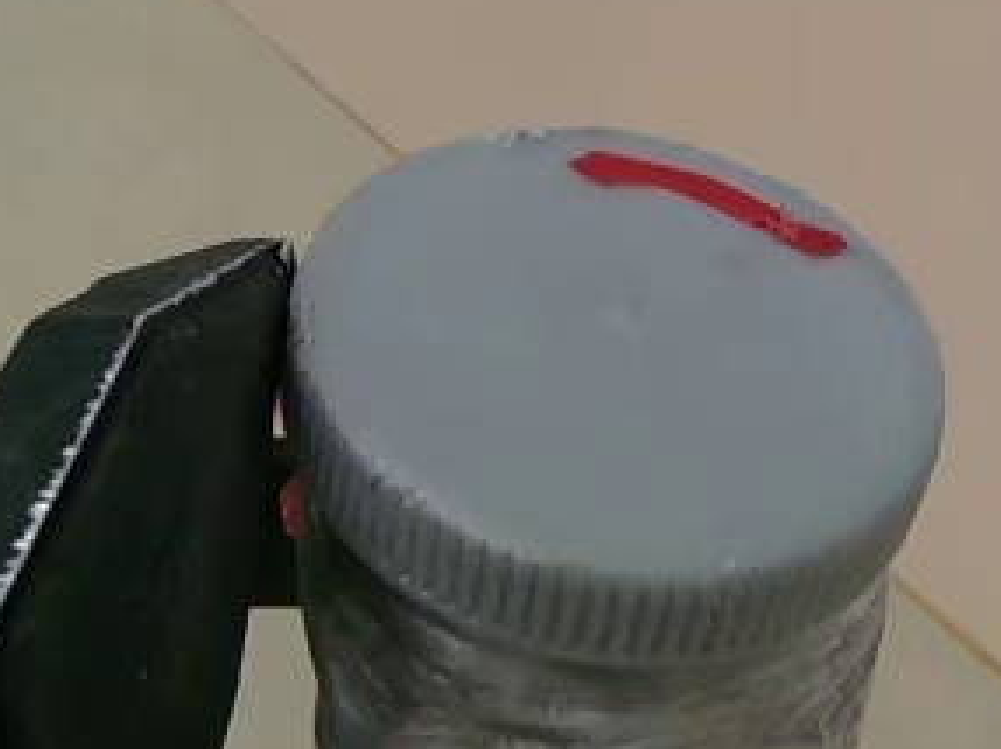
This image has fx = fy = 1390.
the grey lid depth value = 0.083 m.
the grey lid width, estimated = 0.040 m.
